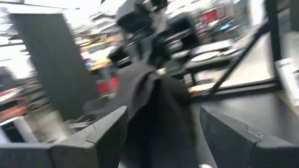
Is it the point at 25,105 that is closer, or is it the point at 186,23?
the point at 186,23

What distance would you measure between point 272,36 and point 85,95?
5.902ft

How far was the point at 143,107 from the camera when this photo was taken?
0.519 feet

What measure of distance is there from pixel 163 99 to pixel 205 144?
289 millimetres

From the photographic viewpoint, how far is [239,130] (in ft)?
0.224

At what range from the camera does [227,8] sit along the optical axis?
363.8 centimetres

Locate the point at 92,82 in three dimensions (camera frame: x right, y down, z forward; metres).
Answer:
(-0.728, -0.038, 1.894)

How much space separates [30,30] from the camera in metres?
1.449

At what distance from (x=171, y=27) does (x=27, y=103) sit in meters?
3.680

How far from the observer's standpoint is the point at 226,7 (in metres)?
3.632

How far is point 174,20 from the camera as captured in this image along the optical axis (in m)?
0.245

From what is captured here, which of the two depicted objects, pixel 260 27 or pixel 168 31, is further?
pixel 260 27

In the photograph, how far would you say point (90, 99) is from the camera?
1.853 metres

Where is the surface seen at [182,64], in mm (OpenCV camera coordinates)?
(220, -143, 1042)

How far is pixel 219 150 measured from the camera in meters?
0.082

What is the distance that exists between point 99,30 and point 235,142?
190.29 inches

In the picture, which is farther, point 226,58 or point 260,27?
point 226,58
